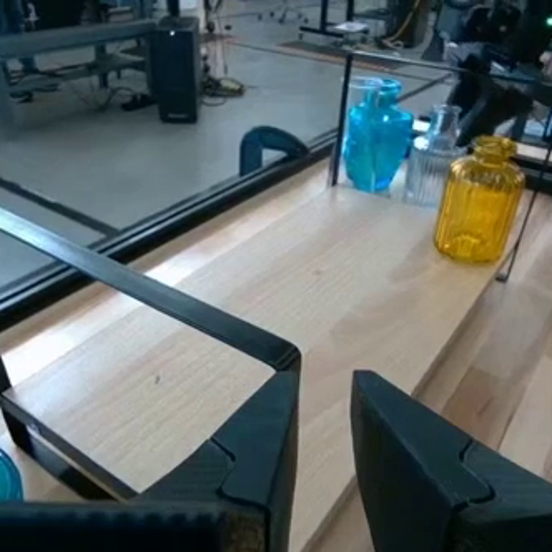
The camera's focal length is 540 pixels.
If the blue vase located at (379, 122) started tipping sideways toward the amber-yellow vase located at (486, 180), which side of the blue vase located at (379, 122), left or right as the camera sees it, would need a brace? right
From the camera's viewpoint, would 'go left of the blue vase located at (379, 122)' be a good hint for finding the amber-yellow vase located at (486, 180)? no
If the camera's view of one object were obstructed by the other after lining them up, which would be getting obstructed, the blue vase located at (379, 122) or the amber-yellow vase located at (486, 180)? the blue vase
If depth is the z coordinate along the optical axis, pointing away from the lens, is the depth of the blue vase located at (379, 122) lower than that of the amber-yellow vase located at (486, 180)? no
